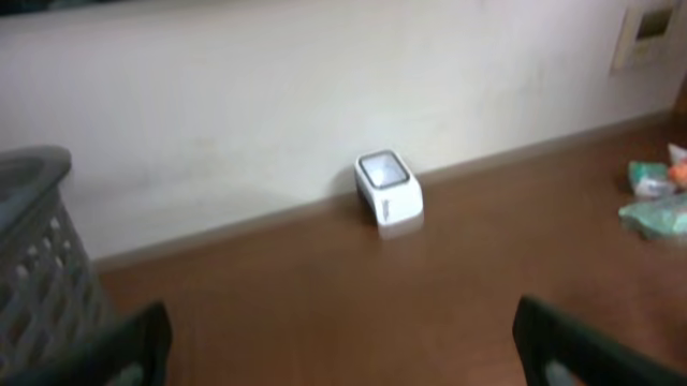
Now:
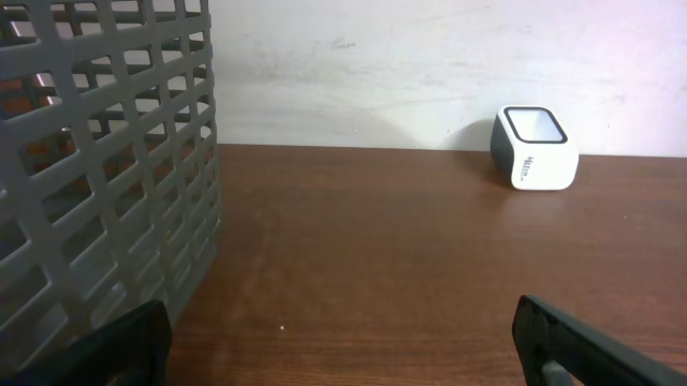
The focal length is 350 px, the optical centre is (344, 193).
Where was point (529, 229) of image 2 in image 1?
[398, 265]
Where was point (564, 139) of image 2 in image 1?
[407, 178]
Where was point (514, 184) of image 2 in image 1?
[381, 224]
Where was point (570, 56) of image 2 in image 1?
[396, 104]
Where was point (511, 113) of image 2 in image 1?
[364, 162]
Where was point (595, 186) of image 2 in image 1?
[441, 202]
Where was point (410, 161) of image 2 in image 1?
[296, 221]
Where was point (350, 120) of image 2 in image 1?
[232, 199]
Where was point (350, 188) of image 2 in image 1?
[249, 270]
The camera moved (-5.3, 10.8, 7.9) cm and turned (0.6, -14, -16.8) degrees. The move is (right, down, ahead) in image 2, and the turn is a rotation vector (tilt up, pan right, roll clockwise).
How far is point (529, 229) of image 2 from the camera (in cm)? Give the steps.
Same point in image 1: (398, 265)
Lens distortion: small
Without the rotation = (398, 265) rotated by (-0.6, 14, 16.8) degrees = (464, 300)
Disparity in y = 300 - 229 = 71 px
Pixels from centre = 300 - 193 = 107 px
Depth = (focal length * move down - pixels from centre * move ahead) / disparity = (350 * 10.8 - 107 * 7.9) / 71 = (3780 - 845.3) / 71 = 2934.7 / 71 = 41.3 cm
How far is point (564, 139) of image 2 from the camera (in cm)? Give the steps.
Same point in image 1: (407, 178)
Lens distortion: small
Without the rotation = (407, 178) rotated by (-0.6, 14, 16.8) degrees = (501, 214)
Disparity in y = 214 - 139 = 75 px
Pixels from centre = 214 - 193 = 21 px
Depth = (focal length * move down - pixels from centre * move ahead) / disparity = (350 * 10.8 - 21 * 7.9) / 75 = (3780 - 165.9) / 75 = 3614.1 / 75 = 48.2 cm
